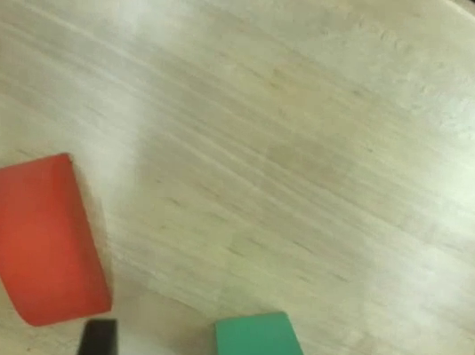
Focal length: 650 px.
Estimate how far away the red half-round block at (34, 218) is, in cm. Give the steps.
True size ≈ 7.7 cm
Edges: (18, 163), (66, 321)
Size in pixels = √((66 - 18)² + (321 - 163)²) = 165 px
Distance from the camera = focal length × true size / size in pixels = 650 × 7.7 / 165 = 30.3 cm
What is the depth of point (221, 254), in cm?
32.4
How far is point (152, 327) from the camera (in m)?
0.34
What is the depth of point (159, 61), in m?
0.30
